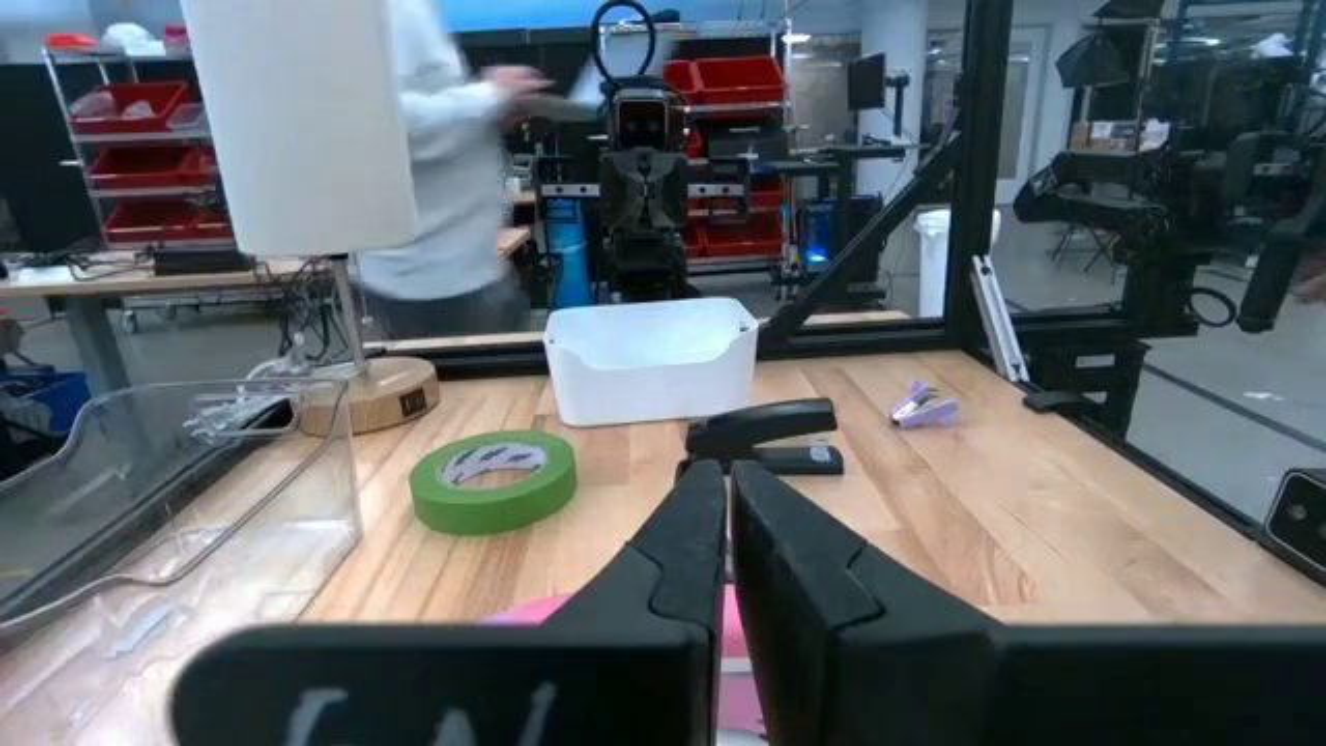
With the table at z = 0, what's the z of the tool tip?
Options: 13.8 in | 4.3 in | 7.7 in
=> 7.7 in
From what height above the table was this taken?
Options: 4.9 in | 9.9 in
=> 9.9 in
